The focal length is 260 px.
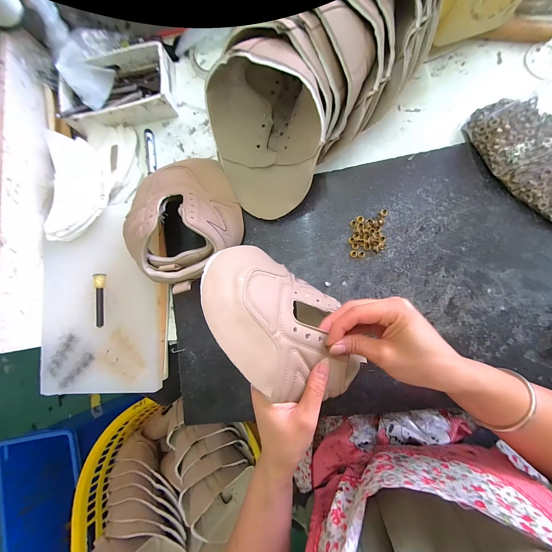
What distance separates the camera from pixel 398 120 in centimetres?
38.6

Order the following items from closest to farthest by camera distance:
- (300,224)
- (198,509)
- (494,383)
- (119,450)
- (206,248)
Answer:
(494,383), (206,248), (300,224), (198,509), (119,450)

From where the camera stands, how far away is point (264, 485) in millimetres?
246

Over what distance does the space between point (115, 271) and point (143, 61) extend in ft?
1.157

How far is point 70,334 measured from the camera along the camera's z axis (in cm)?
41.6

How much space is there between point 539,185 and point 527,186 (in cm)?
1.0

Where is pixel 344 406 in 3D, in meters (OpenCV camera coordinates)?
(0.095, 0.181, 0.356)

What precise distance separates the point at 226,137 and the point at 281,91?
104 mm

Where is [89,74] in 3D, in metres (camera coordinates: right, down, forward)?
(-0.305, -0.329, 0.420)

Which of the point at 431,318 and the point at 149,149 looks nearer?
the point at 431,318

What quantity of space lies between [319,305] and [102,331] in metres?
0.348

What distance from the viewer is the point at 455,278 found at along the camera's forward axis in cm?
34.2

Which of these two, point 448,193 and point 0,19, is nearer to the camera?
point 448,193

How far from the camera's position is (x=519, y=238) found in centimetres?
33.2

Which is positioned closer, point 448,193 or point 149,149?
point 448,193

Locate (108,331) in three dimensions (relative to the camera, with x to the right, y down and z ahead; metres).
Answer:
(-0.262, 0.086, 0.403)

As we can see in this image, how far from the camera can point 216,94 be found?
34.1 cm

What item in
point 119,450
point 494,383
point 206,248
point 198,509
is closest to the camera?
point 494,383

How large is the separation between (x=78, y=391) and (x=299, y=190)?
0.457 meters

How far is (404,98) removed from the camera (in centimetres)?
38.5

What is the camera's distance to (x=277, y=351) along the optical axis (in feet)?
0.761

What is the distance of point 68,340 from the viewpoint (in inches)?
16.36

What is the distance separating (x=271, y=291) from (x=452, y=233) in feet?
0.882
